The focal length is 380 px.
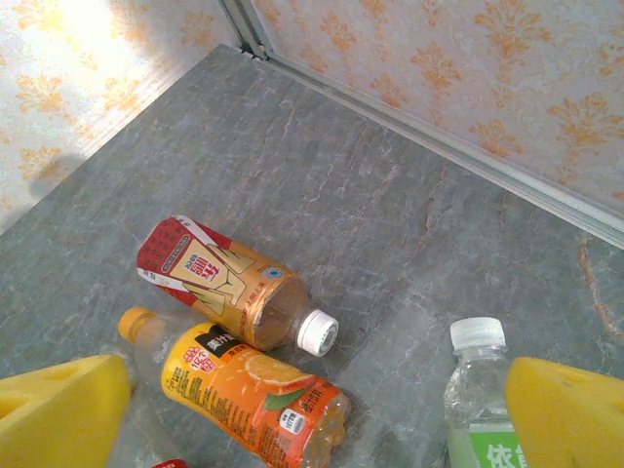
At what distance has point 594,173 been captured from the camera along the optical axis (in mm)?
317

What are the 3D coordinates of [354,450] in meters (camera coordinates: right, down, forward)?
(0.027, 0.154, 0.264)

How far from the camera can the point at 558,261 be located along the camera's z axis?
28.1cm

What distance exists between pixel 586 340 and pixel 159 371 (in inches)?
11.75

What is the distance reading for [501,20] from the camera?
27.7cm

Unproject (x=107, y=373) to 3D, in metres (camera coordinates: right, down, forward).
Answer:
(-0.047, 0.032, 0.085)

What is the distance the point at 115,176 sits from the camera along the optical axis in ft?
1.641

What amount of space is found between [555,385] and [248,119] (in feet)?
1.476

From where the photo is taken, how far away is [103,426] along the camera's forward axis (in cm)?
8.4

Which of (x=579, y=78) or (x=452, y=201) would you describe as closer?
(x=579, y=78)

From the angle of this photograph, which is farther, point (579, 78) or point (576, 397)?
point (579, 78)

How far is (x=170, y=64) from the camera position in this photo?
549 millimetres

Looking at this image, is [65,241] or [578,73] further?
[65,241]

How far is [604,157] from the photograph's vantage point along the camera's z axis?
299mm

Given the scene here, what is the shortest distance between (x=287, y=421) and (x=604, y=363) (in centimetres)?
20.6

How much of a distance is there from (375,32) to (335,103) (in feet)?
0.274

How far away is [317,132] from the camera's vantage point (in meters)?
0.423

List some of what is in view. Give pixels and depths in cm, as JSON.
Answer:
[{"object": "red-and-gold bottle", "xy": [230, 283], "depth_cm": 28.4}, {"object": "orange-label bottle", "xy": [244, 390], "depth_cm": 24.6}, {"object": "green-label bottle", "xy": [478, 390], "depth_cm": 21.8}]
